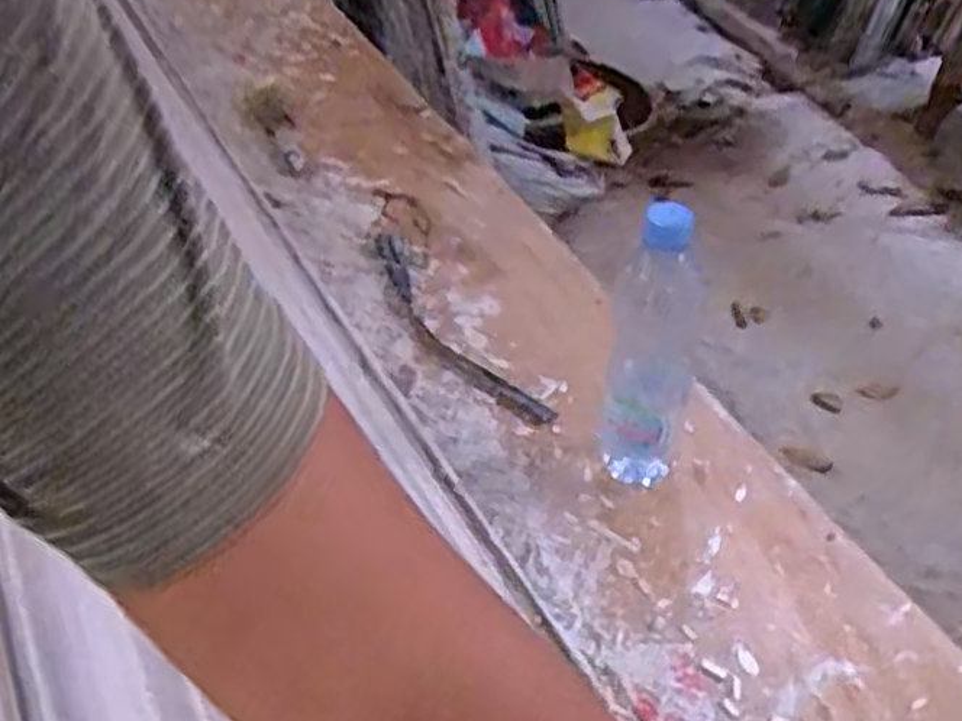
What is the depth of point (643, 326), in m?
0.743
